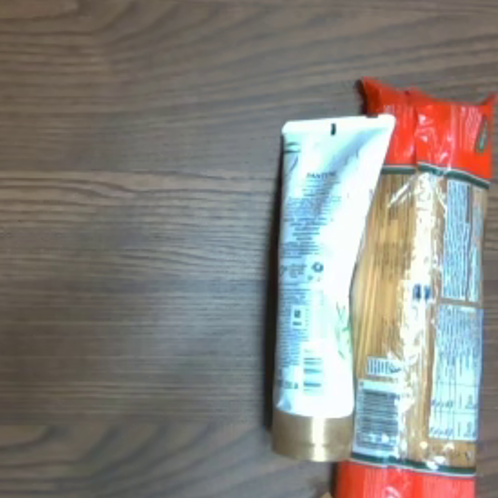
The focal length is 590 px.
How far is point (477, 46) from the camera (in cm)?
42.6
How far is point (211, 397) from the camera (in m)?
0.38
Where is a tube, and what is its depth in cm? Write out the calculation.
Location: (335, 148)
Edge pixels: (326, 461), (338, 119)
Span in the image = sqrt((338 - 326)**2 + (461 - 119)**2) = 342 px
True span ~ 20.8 cm
Depth = focal length * true span / span in the image = 590 * 20.8 / 342 = 35.9 cm
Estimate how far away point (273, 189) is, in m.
0.40
